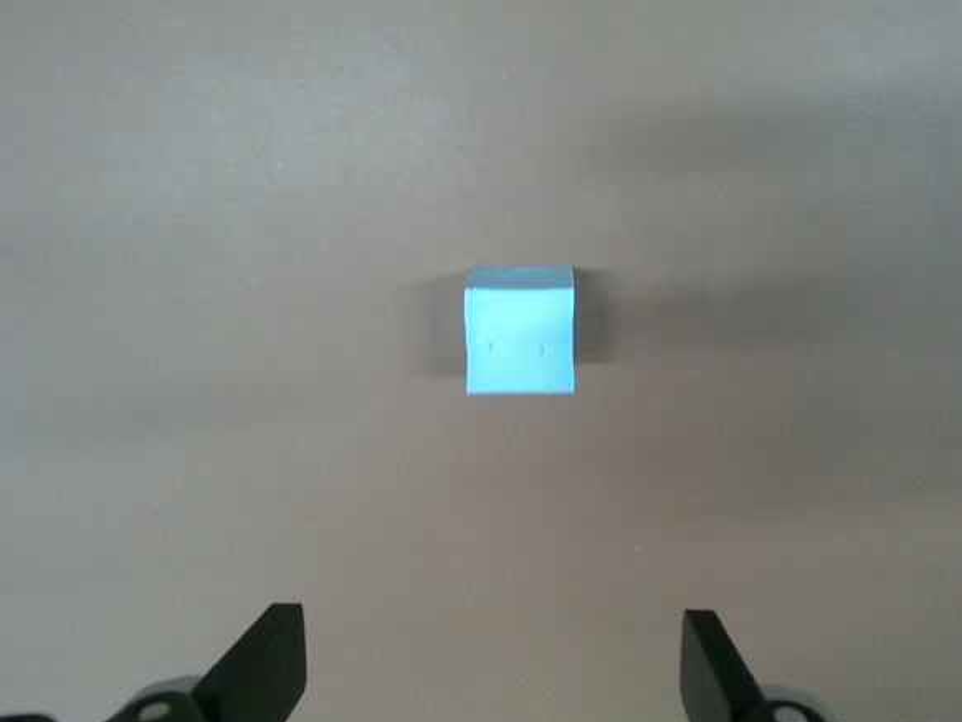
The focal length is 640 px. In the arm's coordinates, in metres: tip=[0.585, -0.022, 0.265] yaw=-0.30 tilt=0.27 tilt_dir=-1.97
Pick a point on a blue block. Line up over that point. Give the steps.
Blue block: pixel (516, 306)
Spot straight below the gripper: (524, 387)
Gap right in the image ≈ -0.004 m
Gap up in the image ≈ 0.046 m
Image right, in the arm's axes = (cos(yaw), sin(yaw)) = (cos(-0.30), sin(-0.30)) = (0.955, -0.296)
Image up, in the arm's axes = (-sin(yaw), cos(yaw)) = (0.296, 0.955)
Move = gap right * image right + gap up * image up = -0.004 * (0.955, -0.296) + 0.046 * (0.296, 0.955) = (0.010, 0.045) m
Target = tip + move = (0.585, -0.022) + (0.010, 0.045) = (0.595, 0.023) m
Distance to move = sqrt(0.010^2 + 0.045^2) = 0.046 m
Already lined up (within 0.02 m)? 0.046 >= 0.02, so no
